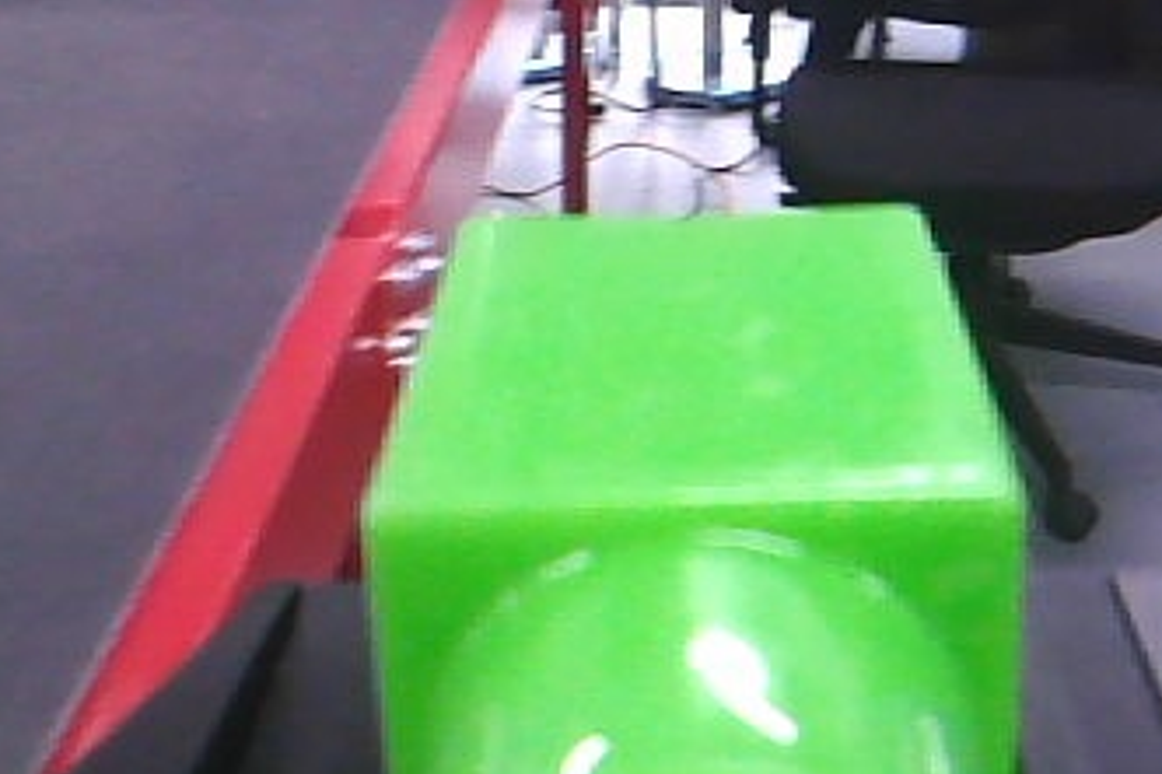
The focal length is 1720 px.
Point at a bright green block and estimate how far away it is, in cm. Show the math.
Position in the image: (694, 523)
Opposite edges: (380, 667), (1017, 662)
Apparent size = √((1017 - 380)² + (667 - 662)²) = 637 px
True size ≈ 3.2 cm
Distance = focal length × true size / apparent size = 1720 × 3.2 / 637 = 8.6 cm
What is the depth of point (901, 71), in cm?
218.9
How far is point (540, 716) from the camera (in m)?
0.080
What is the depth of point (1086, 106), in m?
2.066
